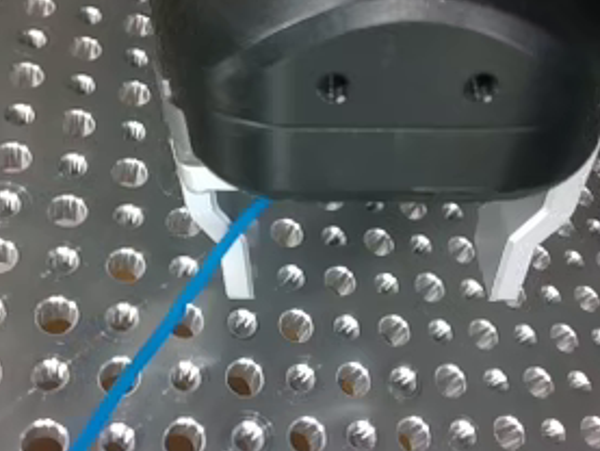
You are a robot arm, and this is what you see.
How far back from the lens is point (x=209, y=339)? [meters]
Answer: ~0.16 meters.
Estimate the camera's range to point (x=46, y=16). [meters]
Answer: ~0.20 meters.
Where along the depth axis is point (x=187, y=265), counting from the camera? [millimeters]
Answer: ~169 millimeters.
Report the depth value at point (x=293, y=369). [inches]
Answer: ~6 inches.
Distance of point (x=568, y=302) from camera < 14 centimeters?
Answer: No.
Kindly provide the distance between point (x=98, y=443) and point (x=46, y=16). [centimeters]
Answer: ~13 centimeters.
